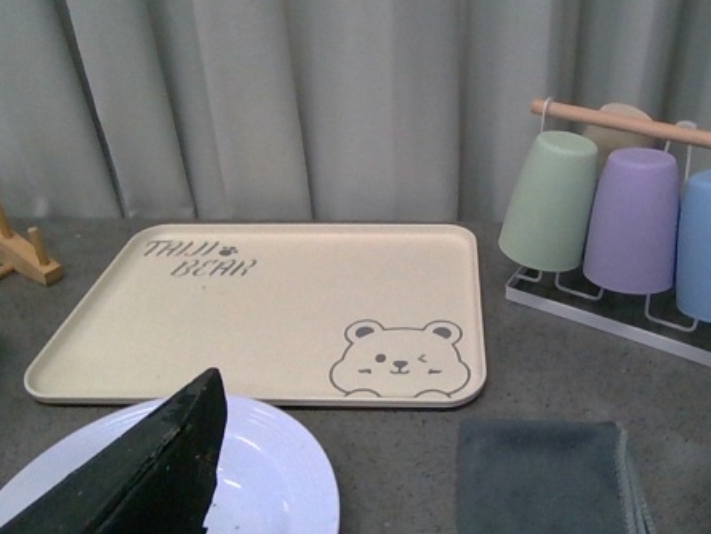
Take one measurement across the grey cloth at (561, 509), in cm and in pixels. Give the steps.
Real size ≈ 12.2 cm
Endpoints: (456, 507), (647, 512)
Size in pixels = √((647 - 456)² + (512 - 507)²) = 191 px
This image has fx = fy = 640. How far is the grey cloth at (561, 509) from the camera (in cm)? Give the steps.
Distance from the camera = focal length · real size / size in pixels = 640 · 12.2 / 191 = 40.9 cm
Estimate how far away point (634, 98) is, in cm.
68.6
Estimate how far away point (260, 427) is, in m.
0.443
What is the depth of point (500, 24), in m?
0.663
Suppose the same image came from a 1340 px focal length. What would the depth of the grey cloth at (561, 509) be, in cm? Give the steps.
Distance from the camera = focal length · real size / size in pixels = 1340 · 12.2 / 191 = 85.6 cm
